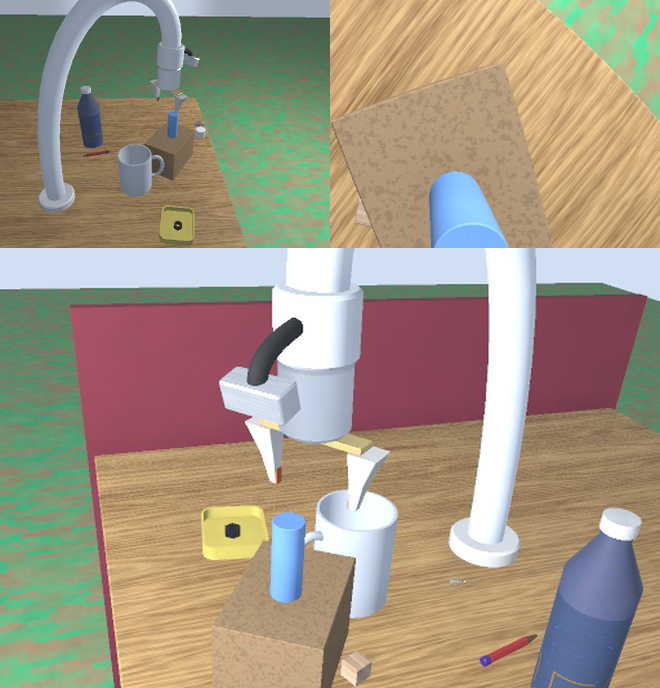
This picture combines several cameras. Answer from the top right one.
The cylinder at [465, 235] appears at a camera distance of 0.13 meters.
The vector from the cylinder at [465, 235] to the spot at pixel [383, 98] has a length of 0.19 meters.
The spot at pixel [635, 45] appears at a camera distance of 1.00 meters.
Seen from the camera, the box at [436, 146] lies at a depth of 0.20 meters.
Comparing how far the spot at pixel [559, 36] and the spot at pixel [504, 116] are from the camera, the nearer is the spot at pixel [504, 116].
